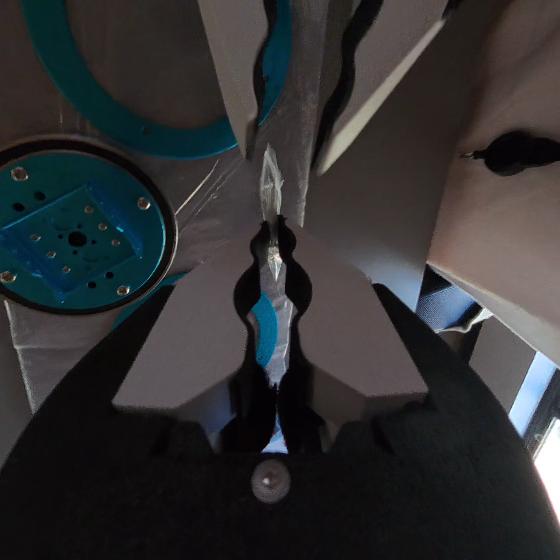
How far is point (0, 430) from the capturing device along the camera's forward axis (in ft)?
0.71

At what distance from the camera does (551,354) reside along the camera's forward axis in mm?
263

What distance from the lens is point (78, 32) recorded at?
13.5 cm

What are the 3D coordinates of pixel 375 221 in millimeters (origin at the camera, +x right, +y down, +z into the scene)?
(73, -46, 248)

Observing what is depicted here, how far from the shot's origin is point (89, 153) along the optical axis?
145 mm

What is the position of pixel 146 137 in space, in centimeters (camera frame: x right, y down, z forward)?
(-6.9, -7.5, 16.3)

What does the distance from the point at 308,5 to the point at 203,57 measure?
2.47 inches

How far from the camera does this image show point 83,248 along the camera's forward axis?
0.16 m

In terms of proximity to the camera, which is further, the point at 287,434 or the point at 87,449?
the point at 287,434

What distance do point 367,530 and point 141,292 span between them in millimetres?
167

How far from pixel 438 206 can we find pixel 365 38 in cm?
20.3

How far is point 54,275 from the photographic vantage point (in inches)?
6.39

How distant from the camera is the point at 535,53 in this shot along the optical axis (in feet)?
0.63

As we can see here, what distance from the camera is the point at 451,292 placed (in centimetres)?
51.2

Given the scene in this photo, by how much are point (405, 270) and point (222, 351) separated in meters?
0.24

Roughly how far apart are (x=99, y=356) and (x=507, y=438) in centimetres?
8.4

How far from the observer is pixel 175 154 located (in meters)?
0.17

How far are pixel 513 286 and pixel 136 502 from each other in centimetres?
28.3

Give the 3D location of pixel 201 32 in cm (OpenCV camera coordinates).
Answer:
(-3.8, -12.3, 15.1)
